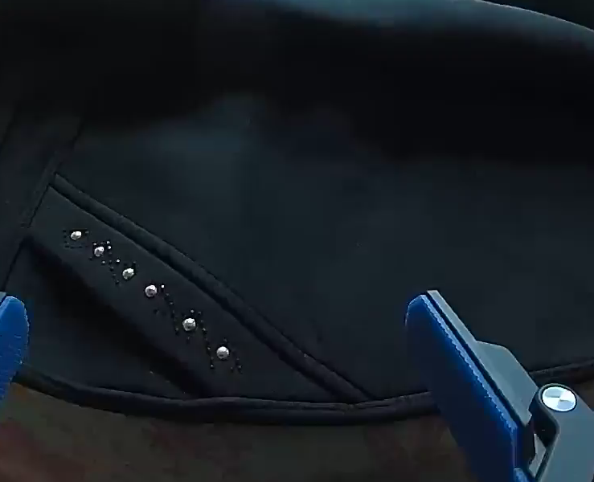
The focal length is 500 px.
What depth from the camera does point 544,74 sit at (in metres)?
0.238

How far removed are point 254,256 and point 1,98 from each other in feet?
0.545

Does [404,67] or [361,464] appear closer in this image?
[361,464]

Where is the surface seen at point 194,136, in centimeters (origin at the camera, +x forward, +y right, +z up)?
(22.2, -4.7, 4.8)

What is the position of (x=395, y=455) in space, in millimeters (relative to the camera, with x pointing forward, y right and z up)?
(173, 40, -83)

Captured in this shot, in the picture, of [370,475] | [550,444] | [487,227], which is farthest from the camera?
[487,227]

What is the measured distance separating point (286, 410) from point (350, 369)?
29 mm

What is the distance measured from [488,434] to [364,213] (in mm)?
147

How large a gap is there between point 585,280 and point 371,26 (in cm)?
16.6

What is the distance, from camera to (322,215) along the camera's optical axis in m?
0.215

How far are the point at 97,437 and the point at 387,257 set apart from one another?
13.9 centimetres

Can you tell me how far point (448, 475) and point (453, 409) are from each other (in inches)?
4.01

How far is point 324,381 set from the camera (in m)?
0.181

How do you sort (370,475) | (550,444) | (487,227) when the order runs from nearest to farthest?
(550,444) → (370,475) → (487,227)

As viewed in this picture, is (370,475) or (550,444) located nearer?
(550,444)

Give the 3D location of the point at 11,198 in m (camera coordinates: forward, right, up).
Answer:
(0.202, -0.132, 0.016)

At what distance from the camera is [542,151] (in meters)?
0.245

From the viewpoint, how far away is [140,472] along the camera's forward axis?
165 millimetres

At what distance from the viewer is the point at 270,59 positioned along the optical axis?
0.755 ft

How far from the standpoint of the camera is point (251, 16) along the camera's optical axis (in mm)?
222

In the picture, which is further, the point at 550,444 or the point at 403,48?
the point at 403,48

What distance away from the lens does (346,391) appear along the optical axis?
0.180m

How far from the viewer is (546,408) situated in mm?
75
